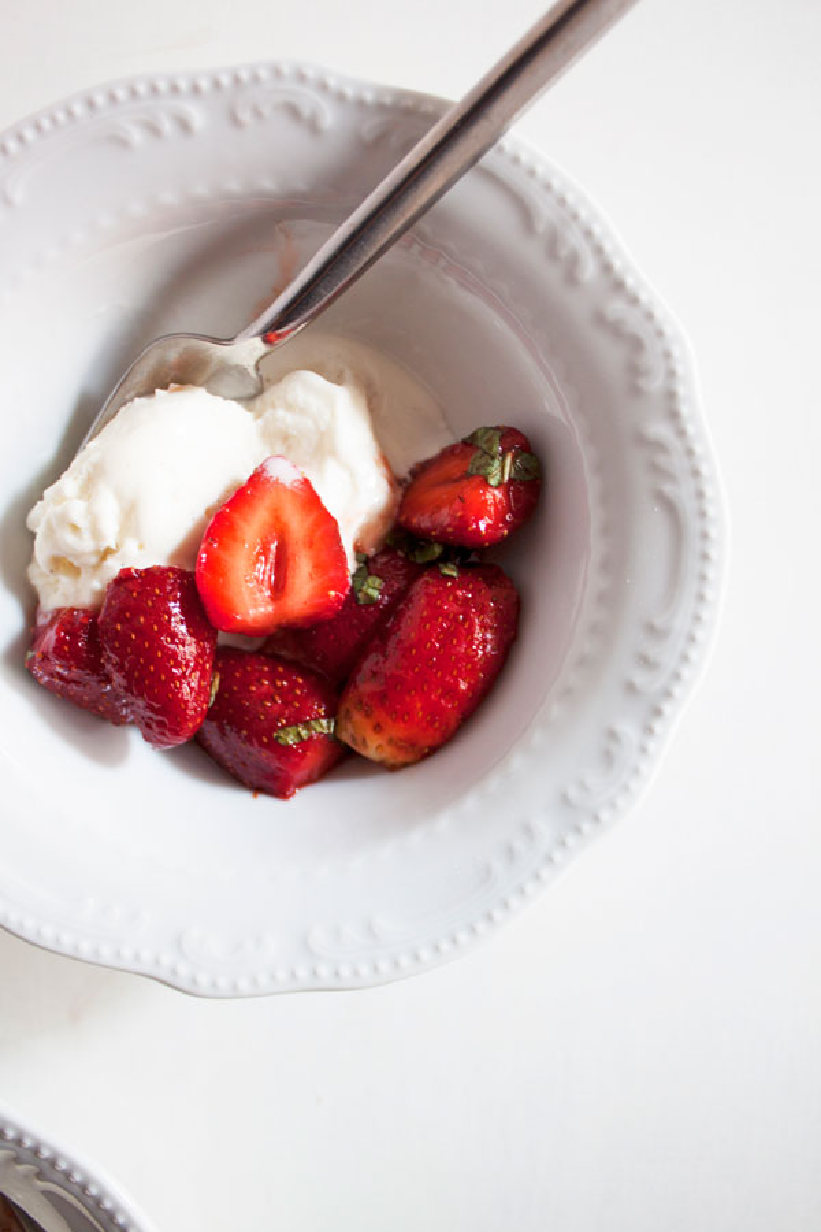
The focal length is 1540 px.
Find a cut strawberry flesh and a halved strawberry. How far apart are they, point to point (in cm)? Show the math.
Cut strawberry flesh: at (271, 556), depth ≈ 28.3 cm
Halved strawberry: at (430, 663), depth ≈ 28.2 cm
Offset across the image ≈ 3.5 cm
Depth offset = 28.3 - 28.2 = 0.1 cm
Total distance = √(offset across the image² + depth offset²) = √(3.5² + 0.1²) = 3.5 cm
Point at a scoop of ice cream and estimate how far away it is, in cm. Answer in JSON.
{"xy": [197, 475], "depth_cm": 28.5}
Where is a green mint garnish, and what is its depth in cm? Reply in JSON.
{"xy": [500, 460], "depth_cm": 28.5}
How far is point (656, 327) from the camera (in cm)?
26.9
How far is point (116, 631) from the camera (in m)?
0.27
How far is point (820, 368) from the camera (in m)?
0.32
